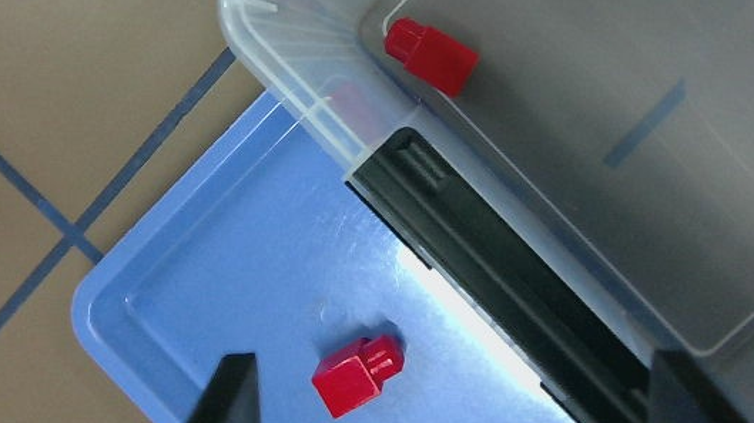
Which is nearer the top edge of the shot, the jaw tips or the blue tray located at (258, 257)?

the blue tray located at (258, 257)

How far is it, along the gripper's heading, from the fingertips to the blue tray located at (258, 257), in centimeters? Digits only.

30

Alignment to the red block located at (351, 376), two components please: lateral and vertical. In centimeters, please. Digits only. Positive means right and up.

-5, -14

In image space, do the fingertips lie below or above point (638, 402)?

above

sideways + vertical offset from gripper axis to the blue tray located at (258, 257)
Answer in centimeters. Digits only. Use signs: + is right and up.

-12, -7

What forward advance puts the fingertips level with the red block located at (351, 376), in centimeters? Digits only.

26

